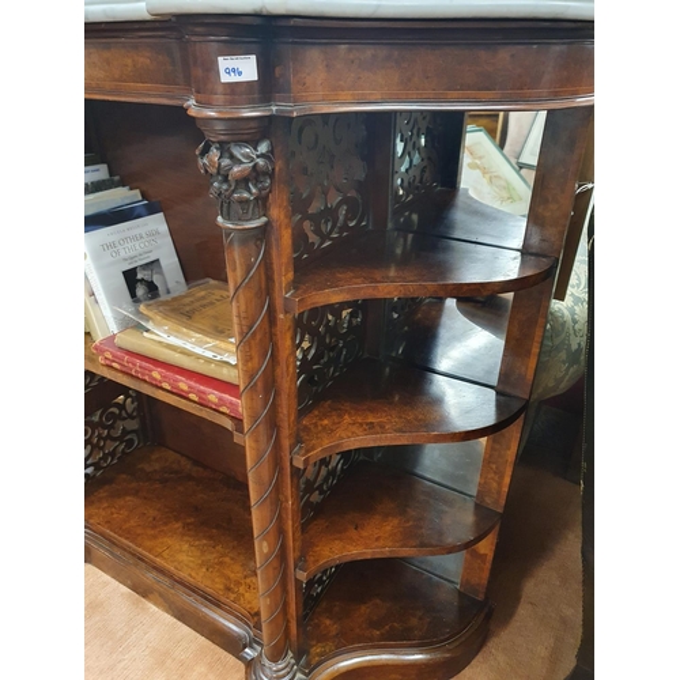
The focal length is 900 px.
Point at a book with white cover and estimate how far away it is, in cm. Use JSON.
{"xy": [129, 260], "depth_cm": 165.8}
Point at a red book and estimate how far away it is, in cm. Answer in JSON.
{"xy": [172, 377], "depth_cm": 151.1}
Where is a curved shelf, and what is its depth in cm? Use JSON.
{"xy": [411, 271], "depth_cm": 132.8}
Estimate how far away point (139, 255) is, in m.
1.67
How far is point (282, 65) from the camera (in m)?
1.13
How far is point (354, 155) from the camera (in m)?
1.41
